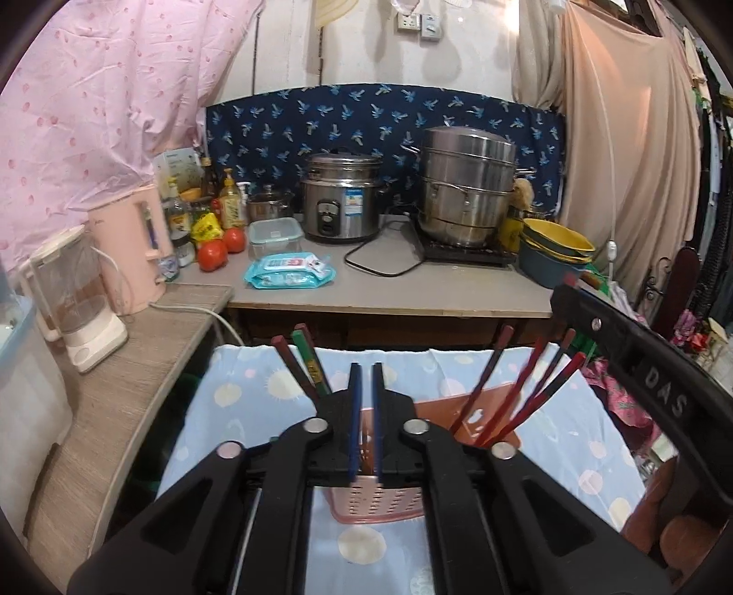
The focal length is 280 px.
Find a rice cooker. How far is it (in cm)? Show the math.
Position in the image: (344, 202)
Endpoints: (302, 198), (377, 199)
Apparent size = sqrt((377 - 302)**2 + (199 - 198)**2) = 75 px
Real size ~ 21.9 cm
Distance = focal length * real size / apparent size = 280 * 21.9 / 75 = 81.8 cm
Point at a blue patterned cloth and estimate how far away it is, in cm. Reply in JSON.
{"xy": [257, 394], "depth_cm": 37.6}
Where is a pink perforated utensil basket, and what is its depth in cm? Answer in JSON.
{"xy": [376, 501], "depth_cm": 20.1}
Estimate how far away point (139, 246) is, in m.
0.426
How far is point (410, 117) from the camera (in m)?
0.853
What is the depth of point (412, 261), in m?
0.758
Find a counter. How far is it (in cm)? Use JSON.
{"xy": [390, 289], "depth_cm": 62.5}
